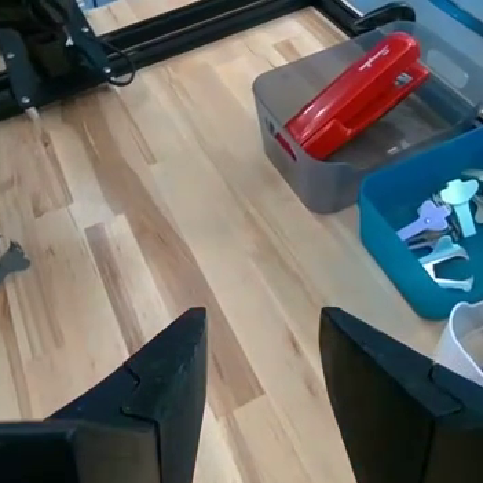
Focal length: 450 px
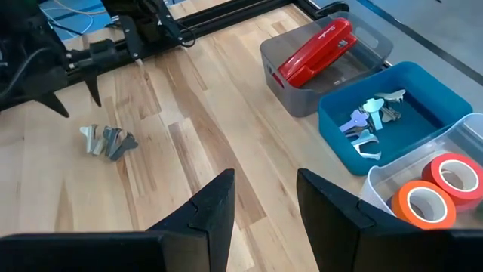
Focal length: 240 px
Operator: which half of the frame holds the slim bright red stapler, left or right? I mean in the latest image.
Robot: right
